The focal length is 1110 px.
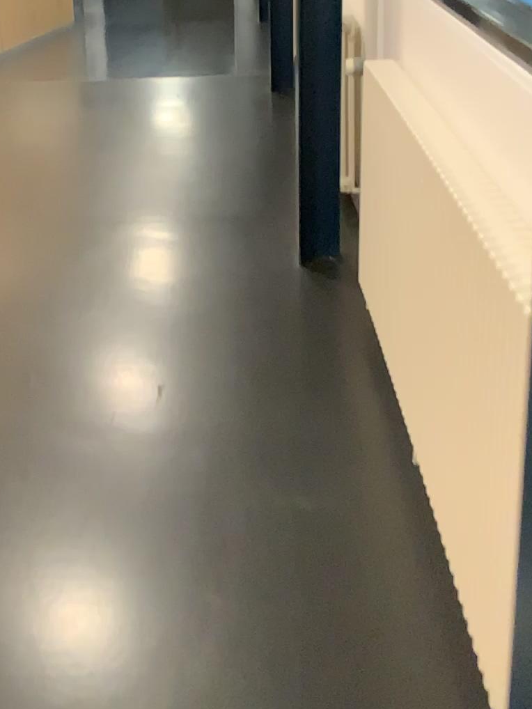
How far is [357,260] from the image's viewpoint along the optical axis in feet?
11.5

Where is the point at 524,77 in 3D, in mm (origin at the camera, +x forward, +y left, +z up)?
(2071, -487, 521)

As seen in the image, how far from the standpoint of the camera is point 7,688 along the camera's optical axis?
6.96ft

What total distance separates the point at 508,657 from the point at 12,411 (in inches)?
93.3

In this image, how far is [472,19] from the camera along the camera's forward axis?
253 cm

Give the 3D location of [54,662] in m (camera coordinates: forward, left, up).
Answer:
(2.19, 0.41, -0.59)

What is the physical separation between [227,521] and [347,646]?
503 millimetres

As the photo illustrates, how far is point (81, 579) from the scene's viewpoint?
95.6 inches

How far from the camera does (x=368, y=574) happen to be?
244 centimetres

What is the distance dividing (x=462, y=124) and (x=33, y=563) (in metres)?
1.35

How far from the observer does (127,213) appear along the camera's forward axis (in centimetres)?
472

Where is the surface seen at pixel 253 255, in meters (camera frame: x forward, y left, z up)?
(4.25, 0.05, 0.38)

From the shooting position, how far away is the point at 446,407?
226 cm

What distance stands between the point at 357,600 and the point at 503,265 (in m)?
0.83

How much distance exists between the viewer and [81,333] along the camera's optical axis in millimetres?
3611

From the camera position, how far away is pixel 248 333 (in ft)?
11.9
